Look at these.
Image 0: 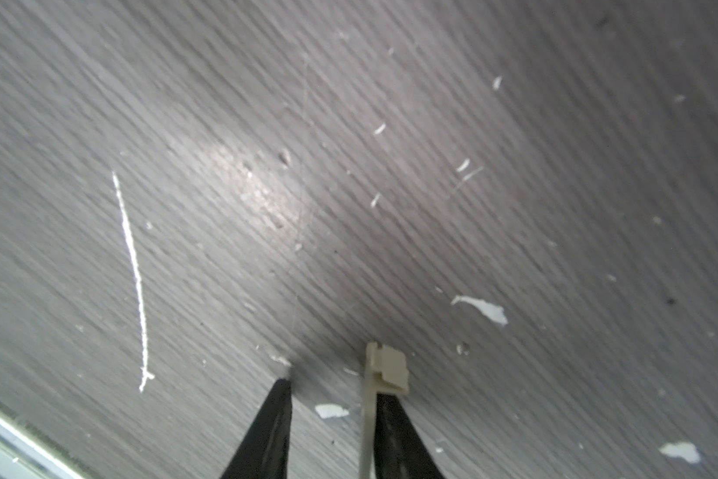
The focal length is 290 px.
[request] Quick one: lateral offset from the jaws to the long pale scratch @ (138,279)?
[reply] left by 2.4 inches
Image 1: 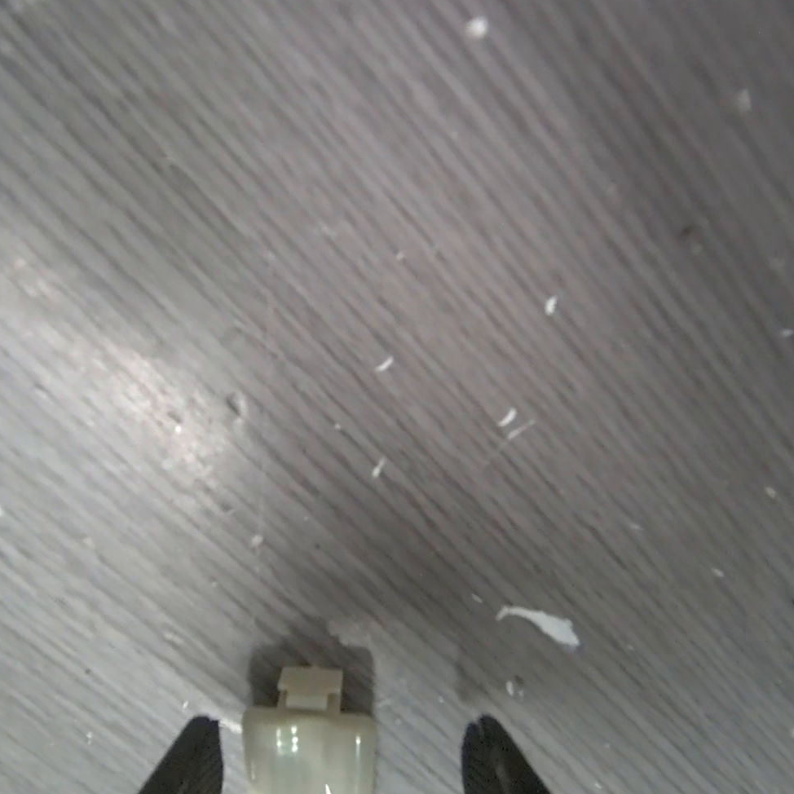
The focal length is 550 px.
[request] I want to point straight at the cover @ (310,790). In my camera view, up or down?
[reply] down
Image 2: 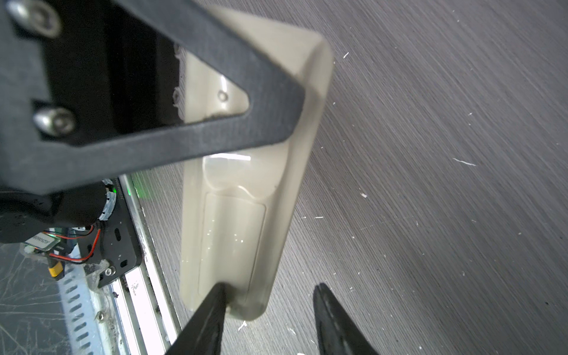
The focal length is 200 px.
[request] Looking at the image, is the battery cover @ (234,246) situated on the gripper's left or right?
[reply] left
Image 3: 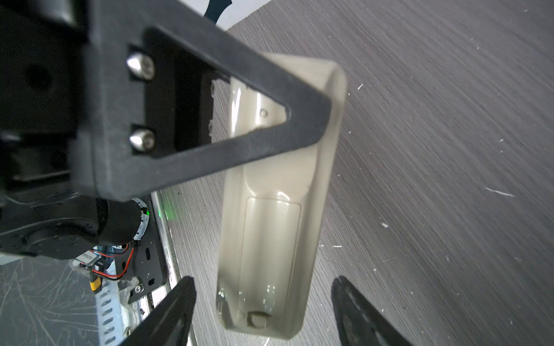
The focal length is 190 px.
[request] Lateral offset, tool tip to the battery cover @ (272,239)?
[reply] right by 0.2 inches
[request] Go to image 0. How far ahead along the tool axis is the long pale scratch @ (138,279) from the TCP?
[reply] approx. 0.6 inches
